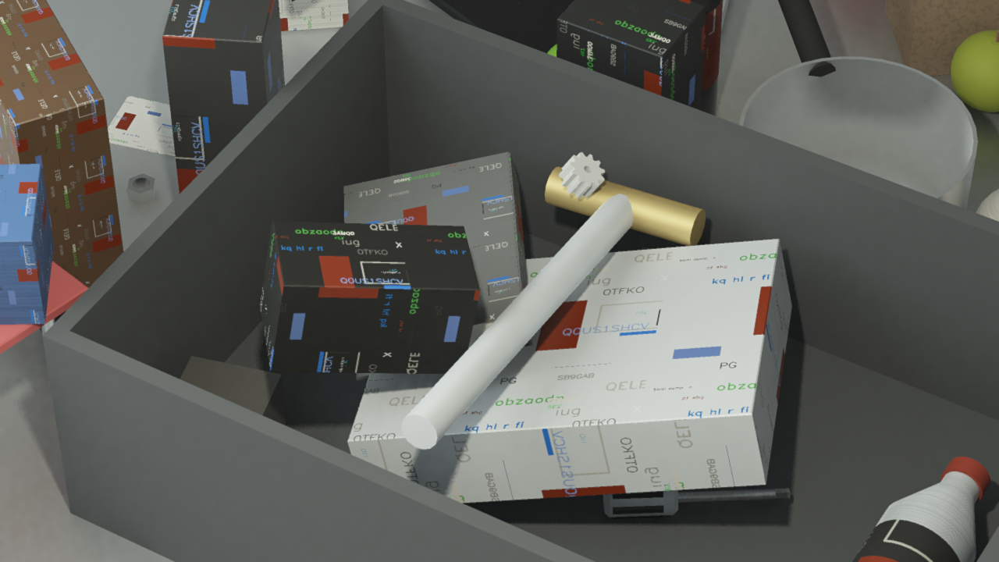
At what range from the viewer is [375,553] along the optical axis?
187.9cm

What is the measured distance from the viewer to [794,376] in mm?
2123

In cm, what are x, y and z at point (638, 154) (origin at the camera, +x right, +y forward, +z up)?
(9.7, 211.4, 8.8)

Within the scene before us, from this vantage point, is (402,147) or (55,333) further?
(402,147)

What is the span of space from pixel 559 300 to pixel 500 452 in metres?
0.11

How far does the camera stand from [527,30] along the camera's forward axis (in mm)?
2384

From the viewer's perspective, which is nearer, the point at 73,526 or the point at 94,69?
the point at 73,526

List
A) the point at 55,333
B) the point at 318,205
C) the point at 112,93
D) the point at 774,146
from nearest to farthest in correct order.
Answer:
the point at 55,333
the point at 774,146
the point at 318,205
the point at 112,93

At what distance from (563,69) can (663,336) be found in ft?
0.74

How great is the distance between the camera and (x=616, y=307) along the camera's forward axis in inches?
79.91

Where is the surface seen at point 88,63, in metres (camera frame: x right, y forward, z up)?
(-0.322, 2.374, 0.170)

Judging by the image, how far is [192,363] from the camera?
2046mm

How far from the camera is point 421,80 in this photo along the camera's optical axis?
7.166 feet

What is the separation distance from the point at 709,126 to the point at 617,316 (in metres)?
0.15

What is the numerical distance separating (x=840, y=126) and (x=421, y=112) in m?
0.32

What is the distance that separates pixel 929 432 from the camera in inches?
82.08

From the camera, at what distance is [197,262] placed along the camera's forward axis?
2.05m
